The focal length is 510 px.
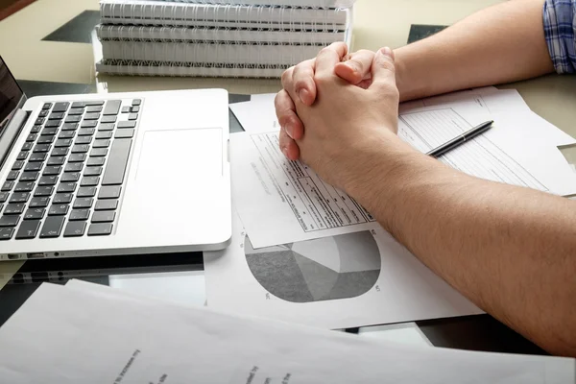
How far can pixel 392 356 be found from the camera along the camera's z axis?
14.9 inches

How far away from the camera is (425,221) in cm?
51

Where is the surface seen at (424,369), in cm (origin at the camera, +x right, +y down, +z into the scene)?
(10, 13, 37)

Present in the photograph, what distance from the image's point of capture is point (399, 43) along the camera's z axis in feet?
3.18

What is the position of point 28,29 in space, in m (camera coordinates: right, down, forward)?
(-0.52, -0.32, 1.02)

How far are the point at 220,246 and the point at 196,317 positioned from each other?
120 millimetres

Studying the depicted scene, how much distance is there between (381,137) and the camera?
0.62 metres

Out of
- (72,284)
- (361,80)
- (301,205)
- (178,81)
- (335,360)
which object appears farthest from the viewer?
(178,81)

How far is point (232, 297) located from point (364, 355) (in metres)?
0.15

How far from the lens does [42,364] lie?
382 millimetres

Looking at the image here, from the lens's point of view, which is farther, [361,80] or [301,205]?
[361,80]

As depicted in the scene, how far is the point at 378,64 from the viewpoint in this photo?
750mm

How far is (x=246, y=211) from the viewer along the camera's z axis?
0.58 m

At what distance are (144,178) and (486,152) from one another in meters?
0.44

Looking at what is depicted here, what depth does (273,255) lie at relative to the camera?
0.52 metres

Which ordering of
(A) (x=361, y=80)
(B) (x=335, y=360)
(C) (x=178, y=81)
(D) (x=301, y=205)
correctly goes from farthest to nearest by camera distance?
(C) (x=178, y=81) > (A) (x=361, y=80) > (D) (x=301, y=205) > (B) (x=335, y=360)

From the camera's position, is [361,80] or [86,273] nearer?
[86,273]

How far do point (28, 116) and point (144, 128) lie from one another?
17cm

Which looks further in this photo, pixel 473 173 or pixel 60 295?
pixel 473 173

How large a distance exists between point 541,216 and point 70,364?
15.9 inches

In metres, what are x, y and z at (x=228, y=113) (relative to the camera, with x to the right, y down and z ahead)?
(-0.09, -0.12, 0.77)

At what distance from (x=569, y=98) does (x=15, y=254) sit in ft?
2.59

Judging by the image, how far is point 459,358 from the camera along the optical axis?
374 millimetres
